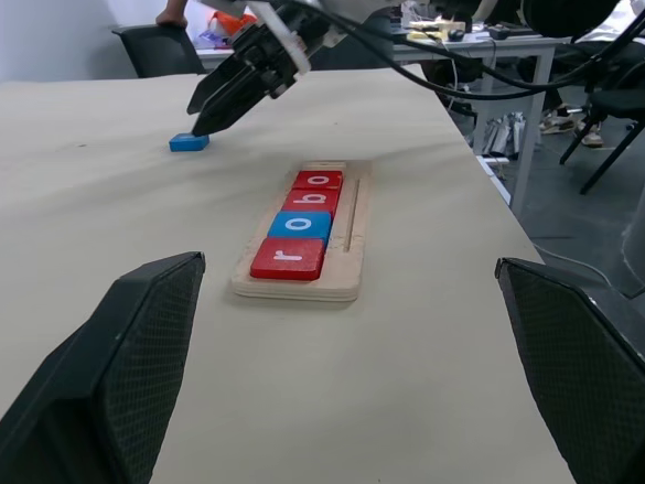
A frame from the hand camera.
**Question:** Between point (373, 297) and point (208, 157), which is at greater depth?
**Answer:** Point (208, 157).

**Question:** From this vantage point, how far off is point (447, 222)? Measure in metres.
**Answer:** 0.241 m.

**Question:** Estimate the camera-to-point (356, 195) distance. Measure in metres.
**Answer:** 0.267 m.

